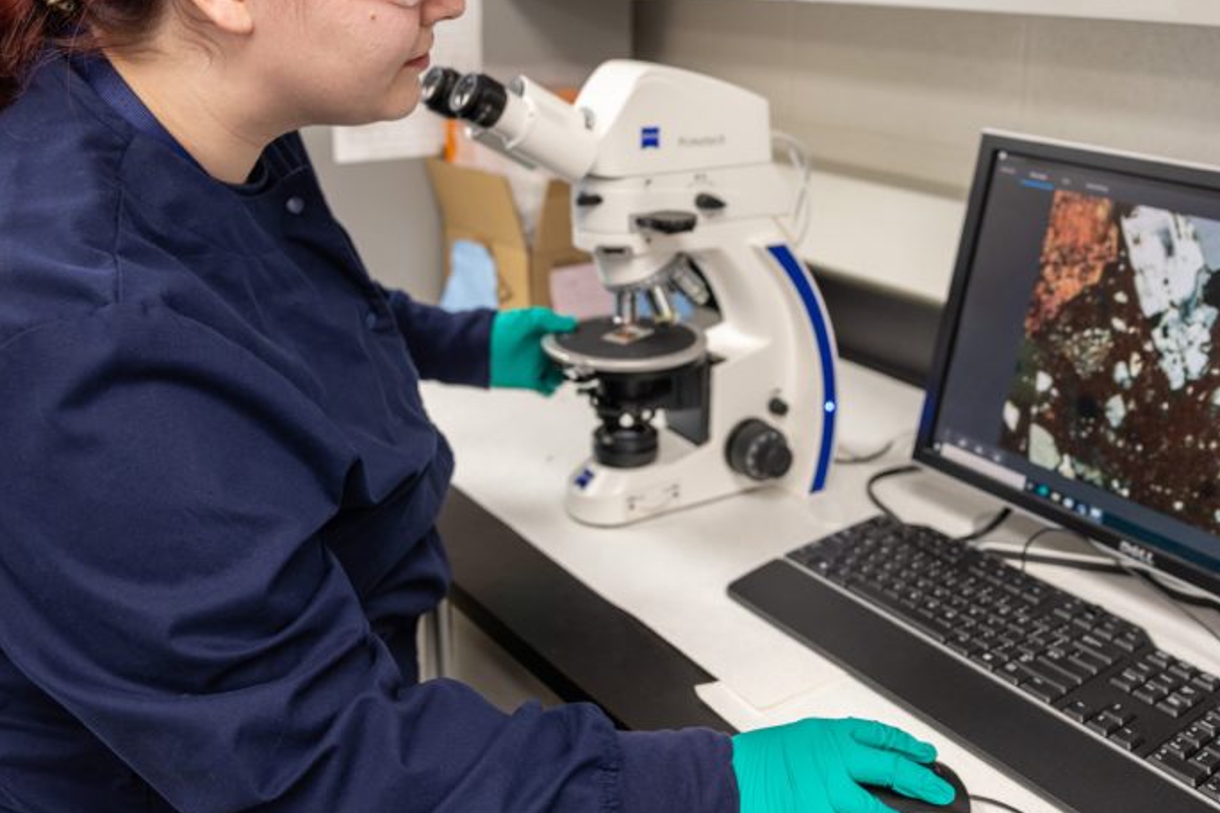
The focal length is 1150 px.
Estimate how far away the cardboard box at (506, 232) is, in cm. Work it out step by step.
Endpoints: (429, 159), (557, 306)
Actual size ~ 30.5 cm
Size in pixels = sqrt((557 - 429)**2 + (306 - 159)**2) = 195 px
Distance = focal length * actual size / size in pixels = 1150 * 30.5 / 195 = 179.9 cm
